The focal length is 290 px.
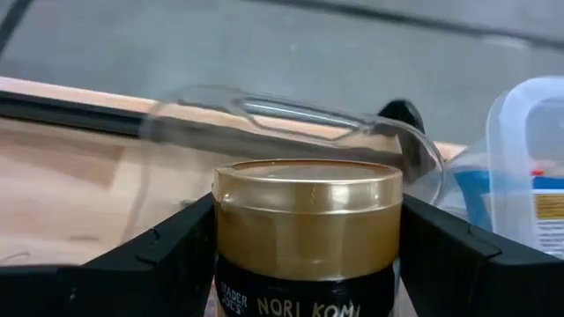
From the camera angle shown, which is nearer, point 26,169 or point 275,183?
point 275,183

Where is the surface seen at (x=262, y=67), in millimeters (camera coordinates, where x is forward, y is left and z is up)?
(1197, 75, 374)

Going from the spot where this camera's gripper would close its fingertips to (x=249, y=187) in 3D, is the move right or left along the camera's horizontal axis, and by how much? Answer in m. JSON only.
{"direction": "left", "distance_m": 0.019}

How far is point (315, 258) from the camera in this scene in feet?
0.23

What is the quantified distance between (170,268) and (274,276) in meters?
0.03

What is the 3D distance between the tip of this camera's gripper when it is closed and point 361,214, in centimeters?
3.8

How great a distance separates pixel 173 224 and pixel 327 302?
0.145 ft

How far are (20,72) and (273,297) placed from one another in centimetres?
146.6

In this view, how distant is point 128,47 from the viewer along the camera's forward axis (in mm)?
1180

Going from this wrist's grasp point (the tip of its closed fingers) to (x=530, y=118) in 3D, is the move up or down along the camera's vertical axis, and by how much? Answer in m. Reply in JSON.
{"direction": "up", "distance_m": 0.036}

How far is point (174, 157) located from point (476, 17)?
1.69 m

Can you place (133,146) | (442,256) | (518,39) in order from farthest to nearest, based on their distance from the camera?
(518,39) → (133,146) → (442,256)

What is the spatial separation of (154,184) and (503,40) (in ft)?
5.51

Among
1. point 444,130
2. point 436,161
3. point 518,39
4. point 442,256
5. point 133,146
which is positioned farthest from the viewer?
point 518,39

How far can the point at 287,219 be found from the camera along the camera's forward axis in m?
0.07

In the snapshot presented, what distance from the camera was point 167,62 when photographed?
3.837 ft

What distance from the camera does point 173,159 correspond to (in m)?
0.26

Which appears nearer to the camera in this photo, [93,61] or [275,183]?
[275,183]

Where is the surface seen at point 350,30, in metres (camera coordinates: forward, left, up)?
(1.313, -0.321, 0.582)

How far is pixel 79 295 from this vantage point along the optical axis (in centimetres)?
3.8

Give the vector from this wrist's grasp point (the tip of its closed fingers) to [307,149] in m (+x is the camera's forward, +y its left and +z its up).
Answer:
(0.154, -0.015, 0.026)

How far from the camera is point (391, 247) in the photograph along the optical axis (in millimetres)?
80

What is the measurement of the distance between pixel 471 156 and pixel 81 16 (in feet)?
5.06

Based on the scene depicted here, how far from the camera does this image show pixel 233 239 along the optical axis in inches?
3.10

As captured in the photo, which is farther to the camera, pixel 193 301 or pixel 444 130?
pixel 444 130

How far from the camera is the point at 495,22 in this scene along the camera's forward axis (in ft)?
4.53

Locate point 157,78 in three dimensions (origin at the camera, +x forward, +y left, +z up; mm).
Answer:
(1139, 489, 312)
